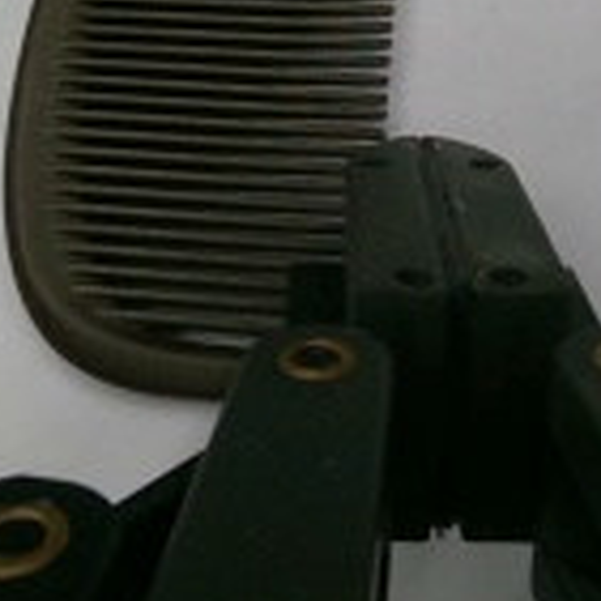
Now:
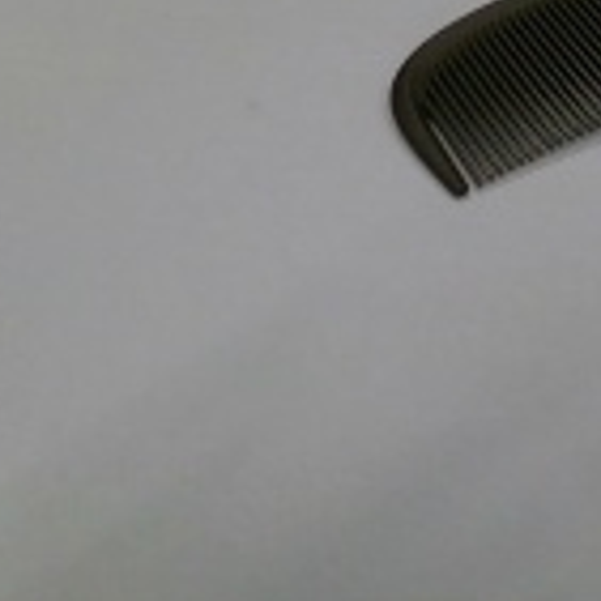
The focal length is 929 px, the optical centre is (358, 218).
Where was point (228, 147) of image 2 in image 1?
out of view
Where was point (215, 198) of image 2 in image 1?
out of view
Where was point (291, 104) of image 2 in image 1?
out of view
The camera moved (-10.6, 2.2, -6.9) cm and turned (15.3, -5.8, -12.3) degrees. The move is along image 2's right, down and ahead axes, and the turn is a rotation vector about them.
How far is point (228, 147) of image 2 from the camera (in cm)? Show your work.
In image 1: out of view, so can't triangulate
Depth by eye: about 22.7 cm
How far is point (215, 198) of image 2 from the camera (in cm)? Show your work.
In image 1: out of view, so can't triangulate
Depth by eye: about 21.5 cm
